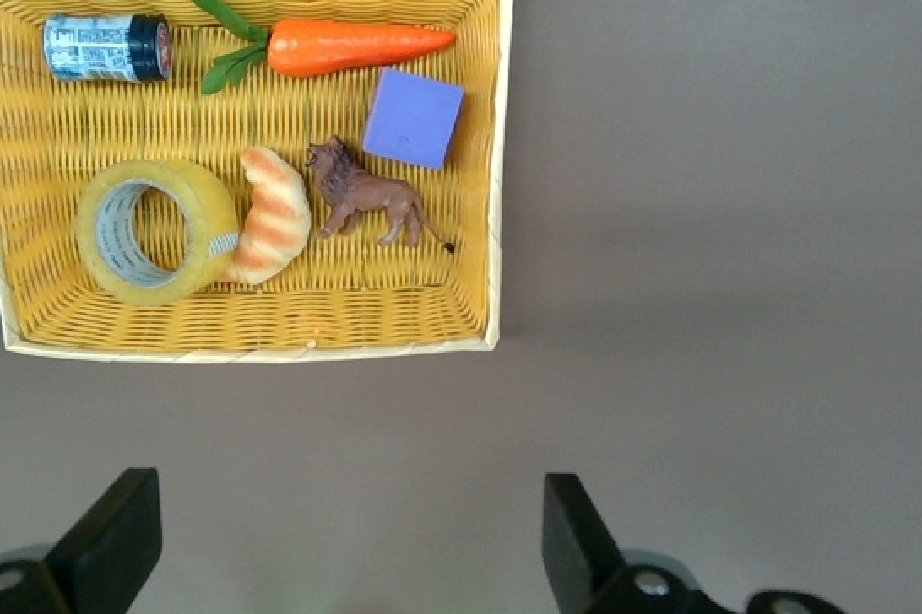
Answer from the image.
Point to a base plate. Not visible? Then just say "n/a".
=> n/a
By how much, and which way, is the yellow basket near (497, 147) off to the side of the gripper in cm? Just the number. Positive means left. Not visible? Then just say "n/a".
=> -8.4
